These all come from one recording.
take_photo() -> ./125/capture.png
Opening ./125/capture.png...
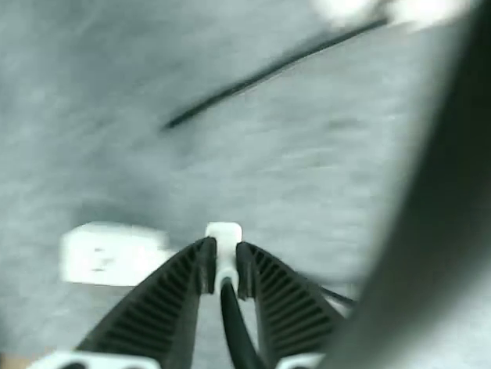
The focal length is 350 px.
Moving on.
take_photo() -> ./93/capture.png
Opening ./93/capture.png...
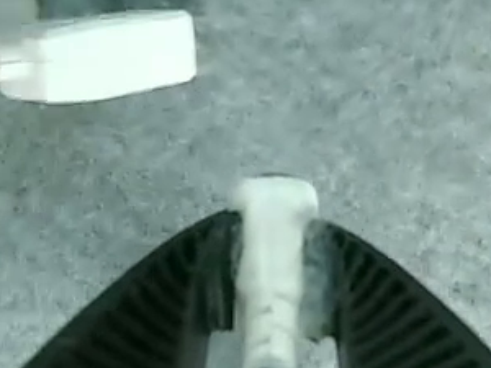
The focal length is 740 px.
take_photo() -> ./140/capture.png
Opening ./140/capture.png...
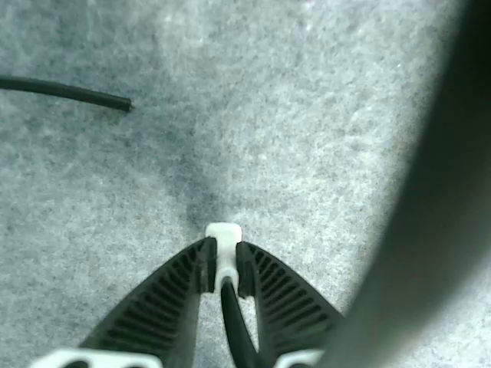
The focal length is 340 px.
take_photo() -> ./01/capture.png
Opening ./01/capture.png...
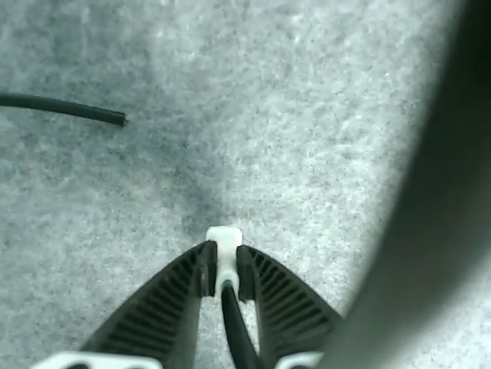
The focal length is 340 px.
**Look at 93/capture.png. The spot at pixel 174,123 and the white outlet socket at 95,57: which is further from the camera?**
the spot at pixel 174,123

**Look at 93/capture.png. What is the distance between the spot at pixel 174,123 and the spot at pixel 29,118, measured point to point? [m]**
0.045 metres

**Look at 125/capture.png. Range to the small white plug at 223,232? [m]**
0.142 metres

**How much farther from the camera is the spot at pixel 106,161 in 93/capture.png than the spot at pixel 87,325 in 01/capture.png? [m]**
0.075 metres

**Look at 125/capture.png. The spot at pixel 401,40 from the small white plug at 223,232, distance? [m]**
0.136 metres

